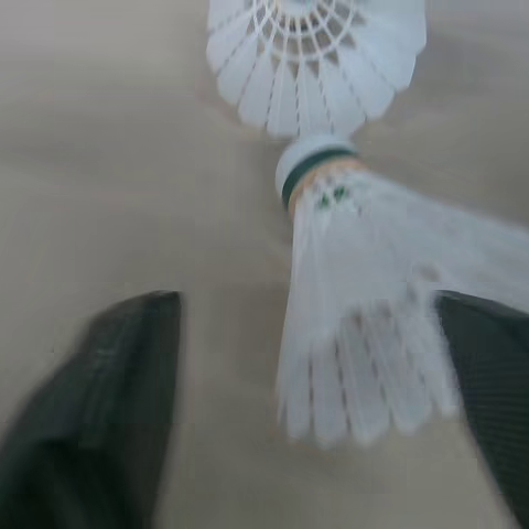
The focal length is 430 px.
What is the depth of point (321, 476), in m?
0.089
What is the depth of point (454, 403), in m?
0.096
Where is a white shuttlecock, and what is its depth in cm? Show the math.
Location: (305, 66)
Edge pixels: (212, 68), (413, 68)
Size in the image = 413 − 212 = 201 px
Real size ≈ 6.9 cm
Depth = focal length × real size / size in the image = 430 × 6.9 / 201 = 14.8 cm
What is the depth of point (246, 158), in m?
0.140
